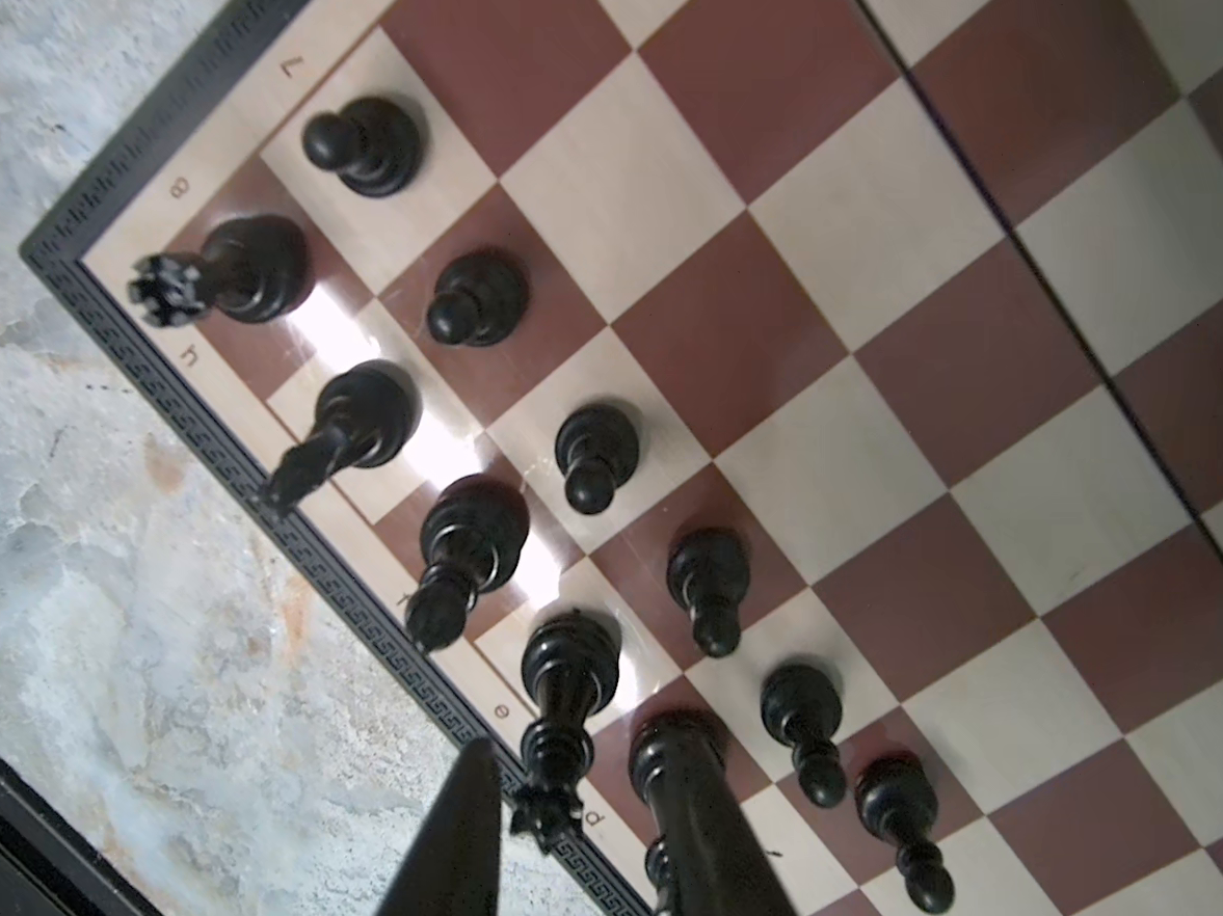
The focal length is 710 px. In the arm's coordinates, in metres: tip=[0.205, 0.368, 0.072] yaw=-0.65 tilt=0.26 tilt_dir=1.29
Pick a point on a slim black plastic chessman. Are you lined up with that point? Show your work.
Slim black plastic chessman: at (243, 277)
Where the gripper would land: (593, 586)
Error right in the image ≈ -0.058 m
Error up in the image ≈ 0.059 m
Image right, in the arm's axes = (cos(yaw), sin(yaw)) = (cos(-0.65), sin(-0.65)) = (0.796, -0.605)
Image up, in the arm's axes = (-sin(yaw), cos(yaw)) = (0.605, 0.796)
Move = error right × image right + error up × image up = -0.058 × (0.796, -0.605) + 0.059 × (0.605, 0.796) = (-0.010, 0.082) m
Target = tip + move = (0.205, 0.368) + (-0.010, 0.082) = (0.195, 0.450) m
Distance to move = √((-0.010)² + 0.082²) = 0.083 m
Lined up (within 0.02 m)? 0.083 ≥ 0.02, so no
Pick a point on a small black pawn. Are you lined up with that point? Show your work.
Small black pawn: at (361, 143)
Where the gripper would land: (593, 586)
Error right in the image ≈ -0.034 m
Error up in the image ≈ 0.079 m
Image right, in the arm's axes = (cos(yaw), sin(yaw)) = (cos(-0.65), sin(-0.65)) = (0.796, -0.605)
Image up, in the arm's axes = (-sin(yaw), cos(yaw)) = (0.605, 0.796)
Move = error right × image right + error up × image up = -0.034 × (0.796, -0.605) + 0.079 × (0.605, 0.796) = (0.021, 0.083) m
Target = tip + move = (0.205, 0.368) + (0.021, 0.083) = (0.226, 0.451) m
Distance to move = √(0.021² + 0.083²) = 0.086 m
Lined up (within 0.02 m)? 0.086 ≥ 0.02, so no
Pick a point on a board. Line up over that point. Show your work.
Board: at (984, 117)
Where the gripper would land: (593, 586)
Error right in the image ≈ 0.064 m
Error up in the image ≈ 0.083 m
Image right, in the arm's axes = (cos(yaw), sin(yaw)) = (cos(-0.65), sin(-0.65)) = (0.796, -0.605)
Image up, in the arm's axes = (-sin(yaw), cos(yaw)) = (0.605, 0.796)
Move = error right × image right + error up × image up = 0.064 × (0.796, -0.605) + 0.083 × (0.605, 0.796) = (0.101, 0.027) m
Target = tip + move = (0.205, 0.368) + (0.101, 0.027) = (0.306, 0.395) m
Distance to move = √(0.101² + 0.027²) = 0.105 m
Lined up before the move (within 0.02 m)? 0.105 ≥ 0.02, so no
